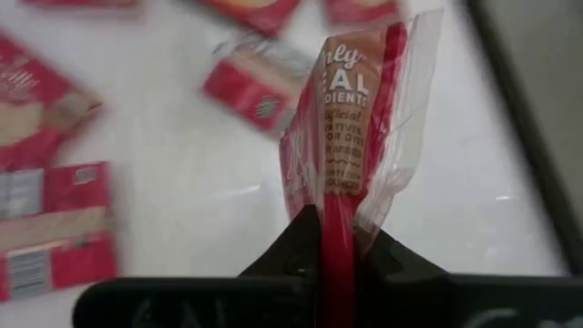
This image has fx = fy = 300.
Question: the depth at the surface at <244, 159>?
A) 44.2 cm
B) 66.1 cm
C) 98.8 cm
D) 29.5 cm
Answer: D

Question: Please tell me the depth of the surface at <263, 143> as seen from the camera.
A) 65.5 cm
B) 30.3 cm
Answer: B

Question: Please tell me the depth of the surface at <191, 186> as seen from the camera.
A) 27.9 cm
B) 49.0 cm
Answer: A

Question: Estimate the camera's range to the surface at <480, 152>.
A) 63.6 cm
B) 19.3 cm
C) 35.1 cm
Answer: C

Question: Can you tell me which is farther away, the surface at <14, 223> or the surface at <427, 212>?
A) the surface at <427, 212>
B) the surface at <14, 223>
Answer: A

